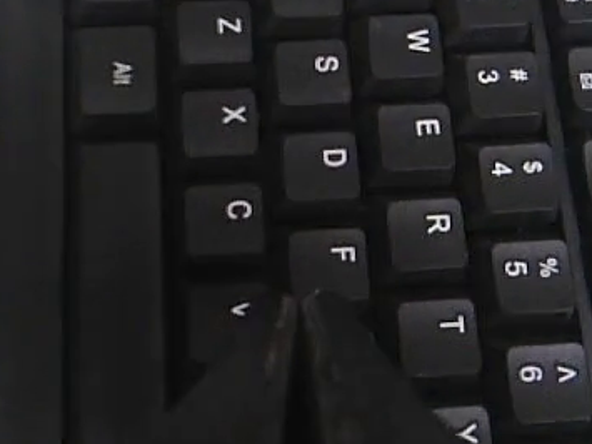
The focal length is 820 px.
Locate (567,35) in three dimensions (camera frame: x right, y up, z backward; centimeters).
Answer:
(5.5, 3.7, -16.4)

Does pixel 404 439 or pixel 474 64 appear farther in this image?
pixel 474 64

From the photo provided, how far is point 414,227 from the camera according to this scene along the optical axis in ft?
0.506

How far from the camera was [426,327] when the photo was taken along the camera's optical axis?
0.494 ft

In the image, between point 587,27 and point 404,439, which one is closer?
point 404,439

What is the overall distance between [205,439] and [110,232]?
81 mm

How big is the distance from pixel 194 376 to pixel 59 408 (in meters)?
0.024

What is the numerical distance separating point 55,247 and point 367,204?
59 mm

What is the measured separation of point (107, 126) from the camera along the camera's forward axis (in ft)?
0.514

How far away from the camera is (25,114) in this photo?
0.517ft

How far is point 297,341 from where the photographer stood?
100 millimetres

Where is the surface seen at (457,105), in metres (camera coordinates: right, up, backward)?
(0.032, 0.023, -0.161)

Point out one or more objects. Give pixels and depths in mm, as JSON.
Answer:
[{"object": "keyboard", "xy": [322, 67], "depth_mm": 160}]

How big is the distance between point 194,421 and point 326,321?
0.029m

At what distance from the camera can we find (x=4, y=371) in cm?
14.9

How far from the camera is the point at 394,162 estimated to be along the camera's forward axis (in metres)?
0.156

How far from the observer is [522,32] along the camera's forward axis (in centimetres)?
16.4
